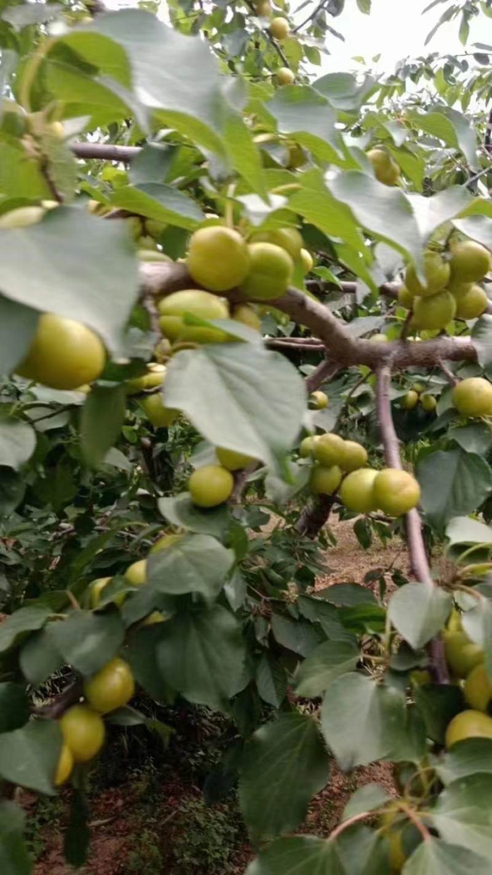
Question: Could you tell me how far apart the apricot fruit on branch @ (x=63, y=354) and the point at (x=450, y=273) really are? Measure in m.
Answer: approx 0.349 m

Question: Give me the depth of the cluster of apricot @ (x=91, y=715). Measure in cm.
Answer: The depth is 58.3 cm.

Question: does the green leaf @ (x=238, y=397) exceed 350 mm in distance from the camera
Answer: Yes

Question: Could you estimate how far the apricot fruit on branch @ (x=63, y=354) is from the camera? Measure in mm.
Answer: It's 443 mm away.

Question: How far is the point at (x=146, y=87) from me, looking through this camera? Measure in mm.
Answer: I'd estimate 421 mm.

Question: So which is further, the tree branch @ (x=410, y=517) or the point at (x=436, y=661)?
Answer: The tree branch @ (x=410, y=517) is more distant.

